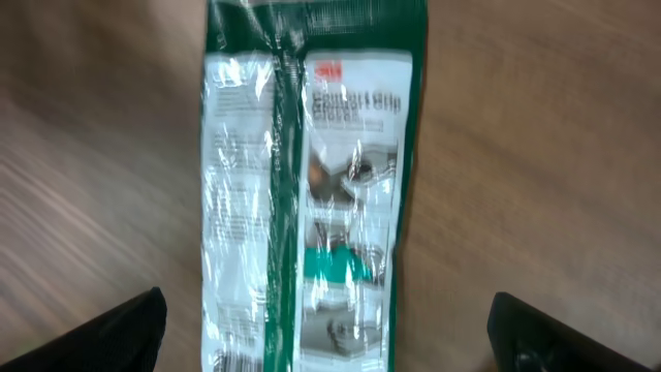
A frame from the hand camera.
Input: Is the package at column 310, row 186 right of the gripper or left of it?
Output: Left
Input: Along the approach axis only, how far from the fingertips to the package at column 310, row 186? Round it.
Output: Approximately 12 centimeters
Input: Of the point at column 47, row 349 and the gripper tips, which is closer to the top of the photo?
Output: The gripper tips
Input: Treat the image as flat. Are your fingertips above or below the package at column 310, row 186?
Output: Below
